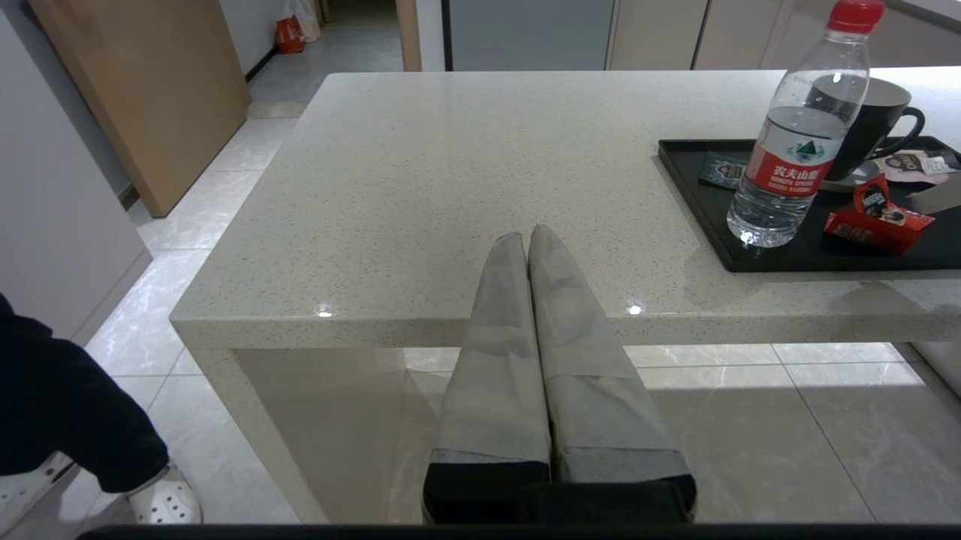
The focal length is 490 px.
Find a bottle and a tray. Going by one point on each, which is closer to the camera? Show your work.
Bottle: at (822, 88), depth ≈ 39.5 cm
Tray: at (819, 252), depth ≈ 49.2 cm
Comparison: 39.5 < 49.2
Closer to the camera: bottle
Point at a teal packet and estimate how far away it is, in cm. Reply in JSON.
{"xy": [722, 171], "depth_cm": 60.6}
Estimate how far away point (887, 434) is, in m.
1.35
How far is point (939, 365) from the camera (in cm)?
143.5
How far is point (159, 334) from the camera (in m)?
1.73
